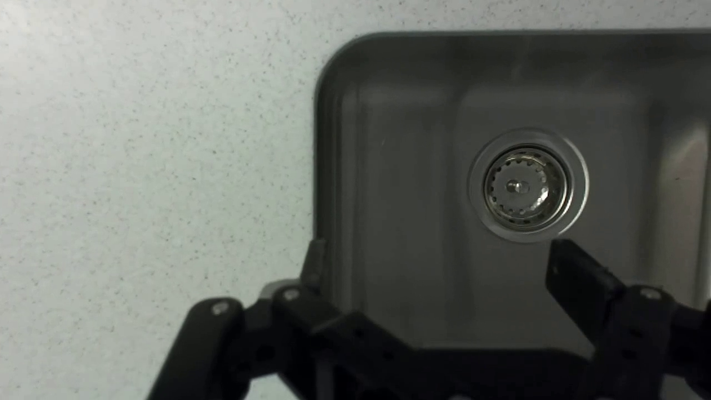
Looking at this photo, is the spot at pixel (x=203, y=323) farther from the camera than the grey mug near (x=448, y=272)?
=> Grey mug not found
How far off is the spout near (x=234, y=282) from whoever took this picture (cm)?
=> Not in view
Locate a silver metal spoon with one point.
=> Not in the image
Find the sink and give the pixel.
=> (x=400, y=166)
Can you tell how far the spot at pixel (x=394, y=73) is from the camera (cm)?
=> 38.5
